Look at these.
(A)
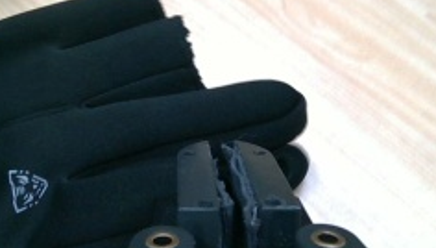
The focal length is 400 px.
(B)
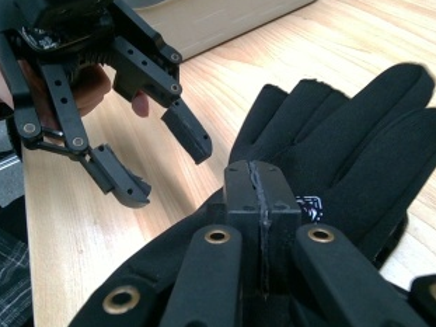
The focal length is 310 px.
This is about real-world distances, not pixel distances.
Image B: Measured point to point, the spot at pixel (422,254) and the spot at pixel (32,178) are 313 mm apart.
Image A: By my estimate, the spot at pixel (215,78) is 245 mm from the camera.
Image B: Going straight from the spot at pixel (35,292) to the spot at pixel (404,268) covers 240 mm.
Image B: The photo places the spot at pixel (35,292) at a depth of 212 mm.
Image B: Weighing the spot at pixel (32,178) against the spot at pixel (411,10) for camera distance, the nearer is the spot at pixel (32,178).
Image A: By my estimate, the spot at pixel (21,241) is 127 mm from the camera.
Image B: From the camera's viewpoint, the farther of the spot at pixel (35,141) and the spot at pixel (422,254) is the spot at pixel (422,254).
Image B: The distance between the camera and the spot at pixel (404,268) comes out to 177 mm.
